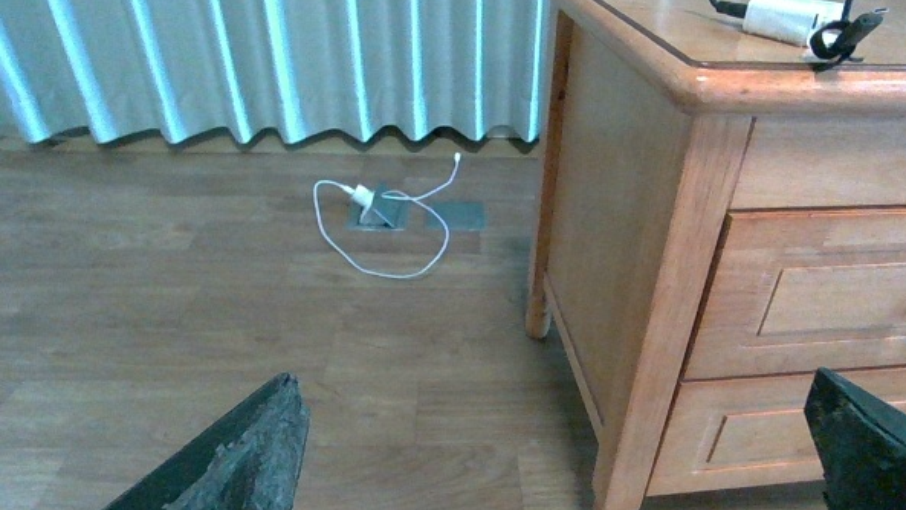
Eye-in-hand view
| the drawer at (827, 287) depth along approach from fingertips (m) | 0.305 |
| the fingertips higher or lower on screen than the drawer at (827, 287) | lower |
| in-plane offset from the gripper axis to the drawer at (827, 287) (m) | 0.242 right, 0.161 down |
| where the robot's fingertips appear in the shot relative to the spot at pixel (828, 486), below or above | above |
